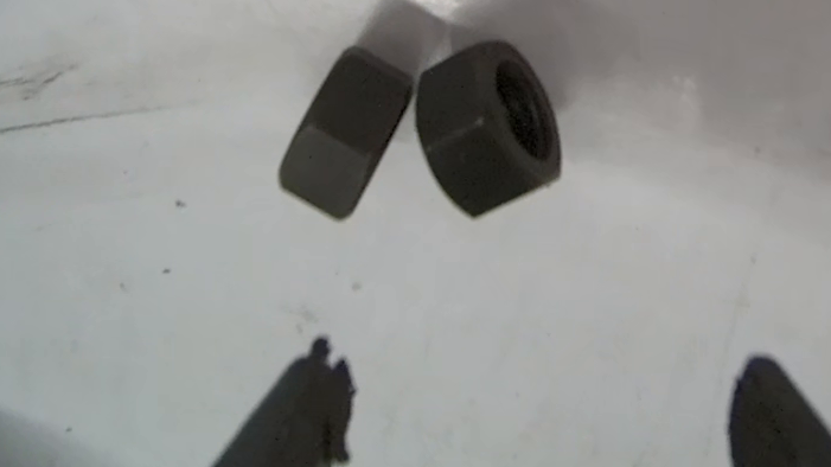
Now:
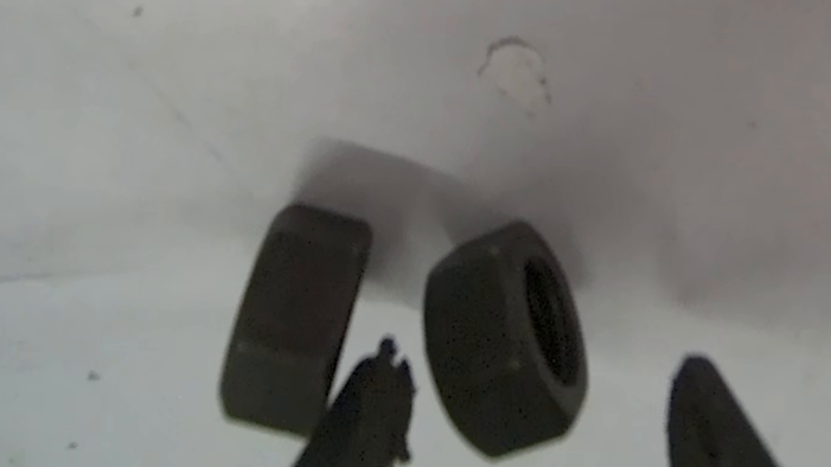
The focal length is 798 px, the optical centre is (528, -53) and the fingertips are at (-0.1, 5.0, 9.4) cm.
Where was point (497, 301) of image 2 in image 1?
[470, 84]
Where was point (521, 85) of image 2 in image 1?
out of view
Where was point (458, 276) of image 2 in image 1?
[438, 72]
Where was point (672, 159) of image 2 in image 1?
out of view
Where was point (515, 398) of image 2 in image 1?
[486, 153]
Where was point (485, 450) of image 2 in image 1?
[466, 207]
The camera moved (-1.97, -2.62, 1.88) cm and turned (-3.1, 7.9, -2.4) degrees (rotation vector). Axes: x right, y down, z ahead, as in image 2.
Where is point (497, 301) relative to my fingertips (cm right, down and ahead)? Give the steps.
Match in image 1: (470, 84)
Lens distortion: small
Corrected for the turn = (470, 84) rotated by (3.1, -7.9, 2.4) degrees = (354, 37)
Shift in y = 37 - 301 = -264 px
Pixels from centre = 37 - (-53) = 90 px
Depth = (focal length * move down - pixels from centre * move ahead) / shift = (798 * (-2.62) - 90 * 1.88) / (-264) = (-2090.76 - 169.2) / (-264) = -2259.96 / (-264) = 8.6 cm
Right of the camera ≈ -0.3 cm
Down from the camera ≈ 3.6 cm
From the fingertips = (right, down, depth) - fingertips = (-0.3, 3.6, 8.6) - (-0.1, 5.0, 9.4) = (-0.2, -1.4, -0.8) cm
Would closing now pinch that exact spot? maybe
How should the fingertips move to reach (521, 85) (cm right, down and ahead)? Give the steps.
Match in image 1: out of view, so can't triangulate
Depth ≈ 9.5 cm
Right of the camera = (x - centre x) * depth / focal length = (521 - 528) * 9.5 / 798 = -0.1 cm
Down from the camera = (y - centre y) * depth / focal length = (85 - (-53)) * 9.5 / 798 = 1.6 cm
From the fingertips = (right, down, depth) - fingertips = (-0.1, 1.6, 9.5) - (-0.1, 5.0, 9.4) = (0.0, -3.4, 0.1) cm
Would closing now pinch that exact spot? no
